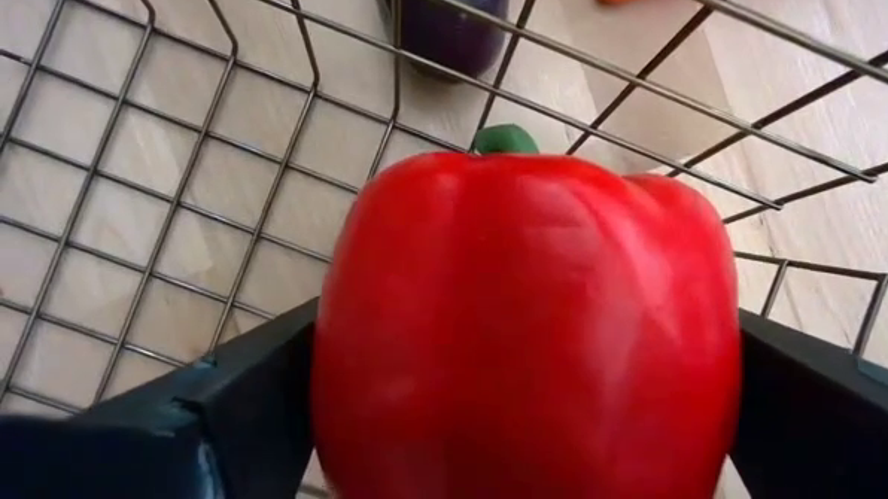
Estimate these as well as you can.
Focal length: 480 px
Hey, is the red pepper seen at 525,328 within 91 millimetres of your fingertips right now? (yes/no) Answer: Yes.
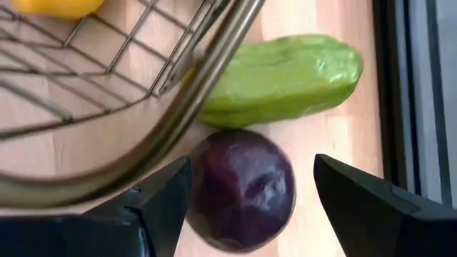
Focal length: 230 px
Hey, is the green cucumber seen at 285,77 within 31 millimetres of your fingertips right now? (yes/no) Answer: No.
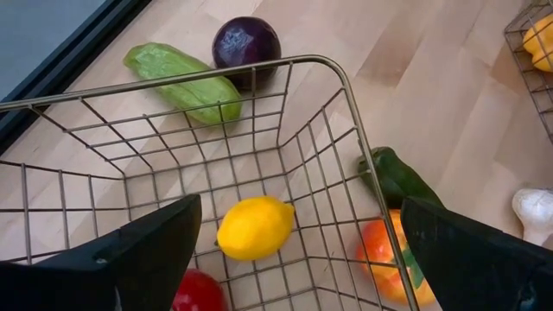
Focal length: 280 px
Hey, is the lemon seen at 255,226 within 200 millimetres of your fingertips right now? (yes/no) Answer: Yes.
